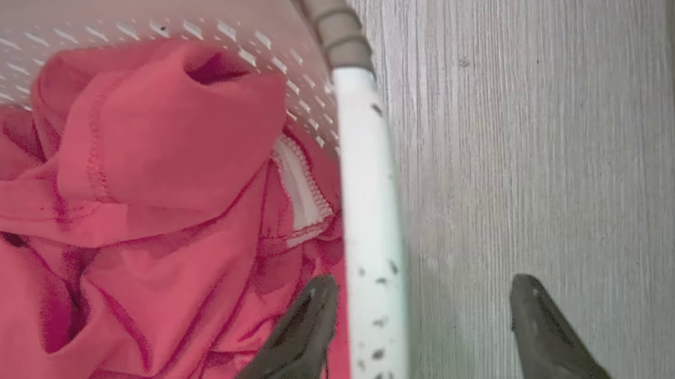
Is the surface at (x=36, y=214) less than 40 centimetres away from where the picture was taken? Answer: yes
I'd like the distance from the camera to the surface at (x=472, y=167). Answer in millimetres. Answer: 233 millimetres
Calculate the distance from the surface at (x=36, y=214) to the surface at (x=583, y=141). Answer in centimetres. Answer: 25.8 centimetres
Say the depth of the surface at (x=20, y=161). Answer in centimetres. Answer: 21.5 centimetres
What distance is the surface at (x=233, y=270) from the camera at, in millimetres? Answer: 195 millimetres
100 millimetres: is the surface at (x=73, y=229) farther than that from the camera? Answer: yes
